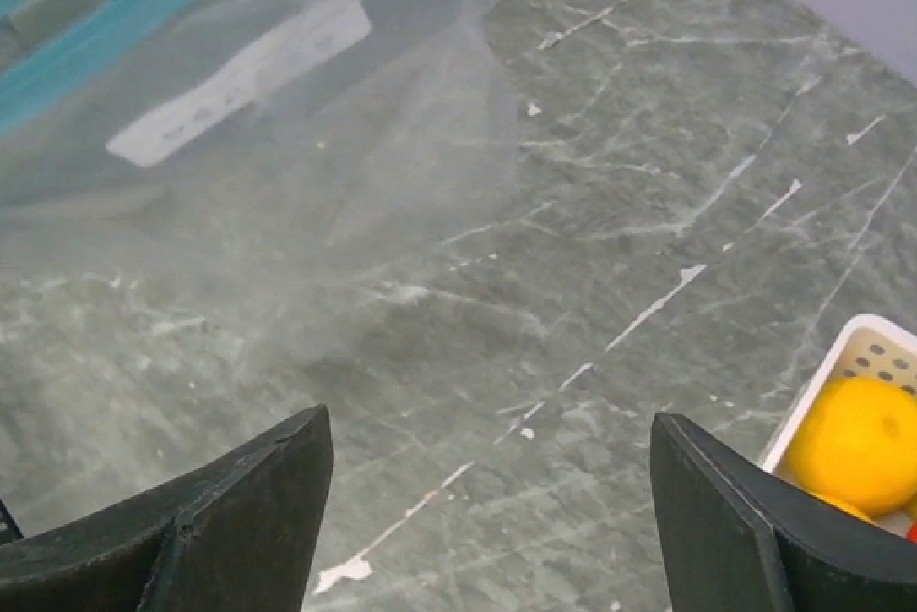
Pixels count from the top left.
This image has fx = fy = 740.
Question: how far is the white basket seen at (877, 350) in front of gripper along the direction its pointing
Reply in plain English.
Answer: The fingertips would come level with the white basket seen at (877, 350) after a forward move of 18 centimetres.

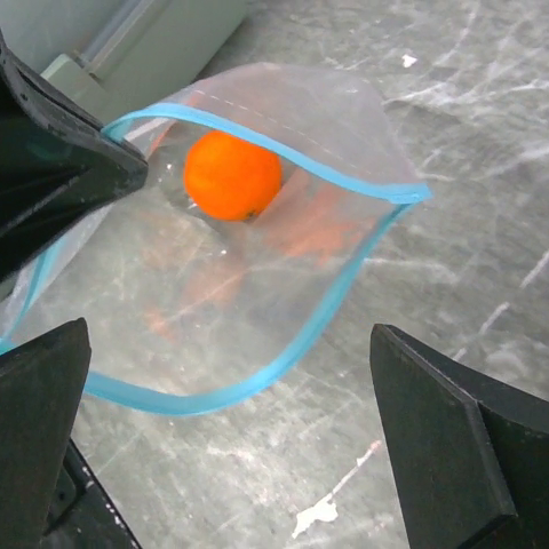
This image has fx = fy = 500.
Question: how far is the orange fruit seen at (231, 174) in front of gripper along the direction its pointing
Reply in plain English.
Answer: The fingertips would come level with the orange fruit seen at (231, 174) after a forward move of 21 centimetres.

